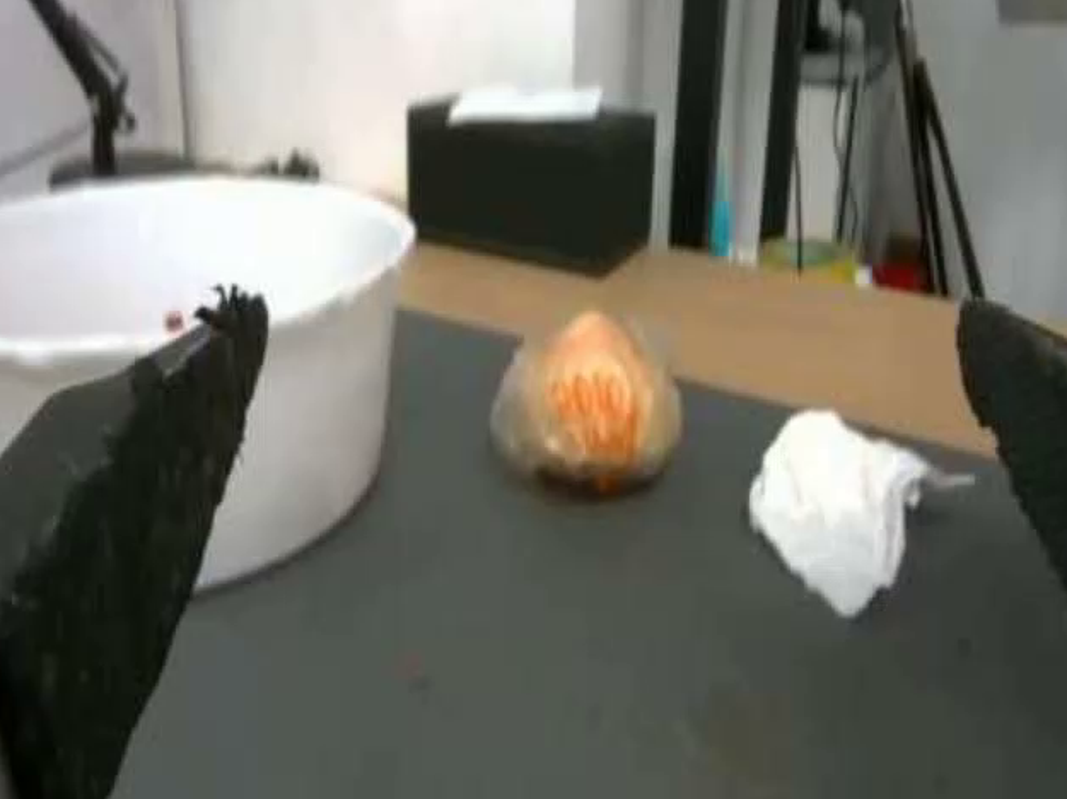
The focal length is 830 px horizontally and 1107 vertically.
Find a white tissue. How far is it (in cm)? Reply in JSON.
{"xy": [832, 489], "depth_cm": 39.2}
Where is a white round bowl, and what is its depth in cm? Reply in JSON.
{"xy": [7, 304], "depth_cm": 41.8}
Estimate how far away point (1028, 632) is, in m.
0.332
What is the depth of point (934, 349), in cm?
60.5
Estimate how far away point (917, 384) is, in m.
0.553
